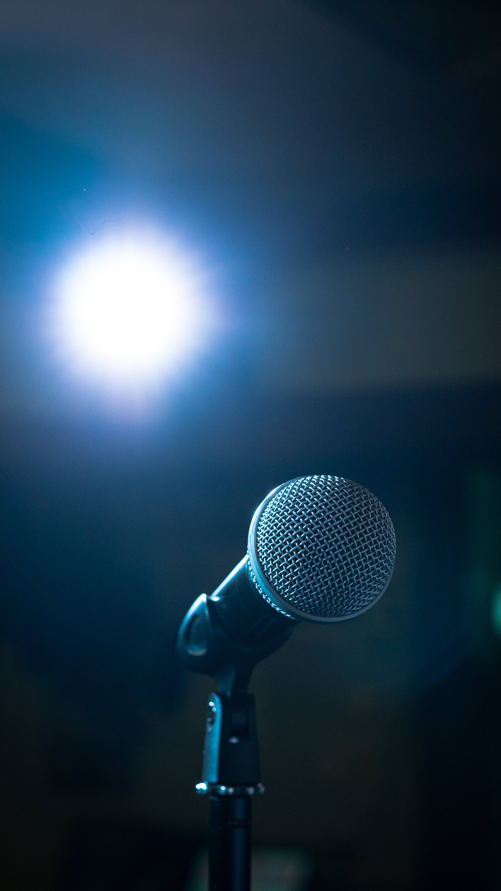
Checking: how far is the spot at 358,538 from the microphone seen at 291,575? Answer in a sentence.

The vector from the spot at 358,538 to the microphone seen at 291,575 has a length of 26 mm.

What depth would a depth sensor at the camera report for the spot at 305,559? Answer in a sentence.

From the lens, the spot at 305,559 is about 250 mm away.

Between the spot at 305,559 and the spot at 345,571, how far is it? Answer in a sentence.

A straight line from the spot at 345,571 to the spot at 305,559 would be 14 mm long.

